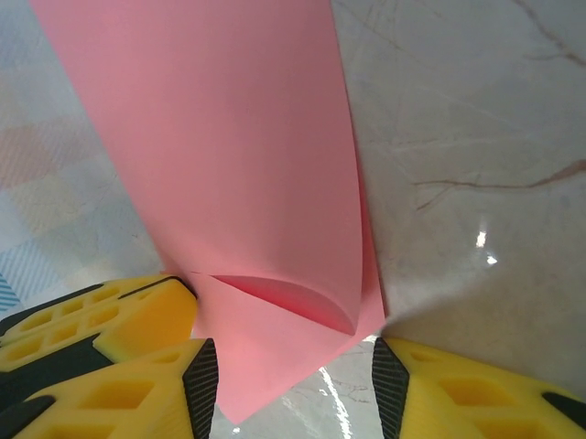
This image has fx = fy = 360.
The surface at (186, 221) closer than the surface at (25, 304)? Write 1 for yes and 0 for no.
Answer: 1
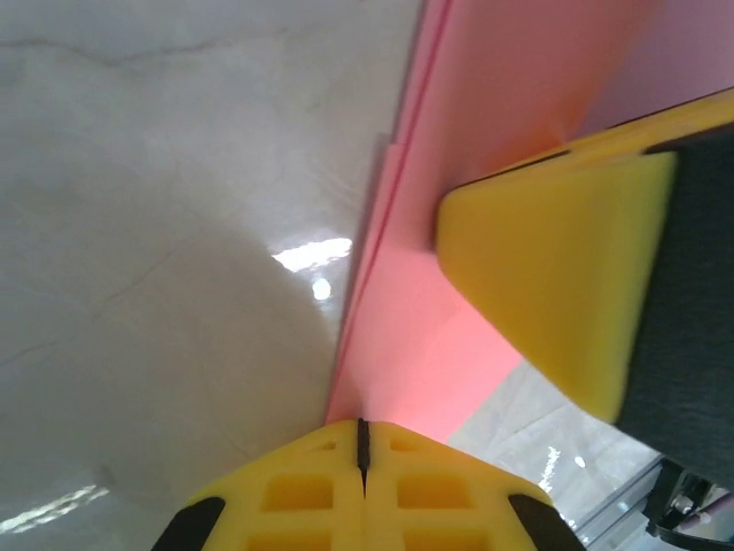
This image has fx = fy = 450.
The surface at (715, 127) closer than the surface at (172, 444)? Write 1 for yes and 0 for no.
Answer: 1
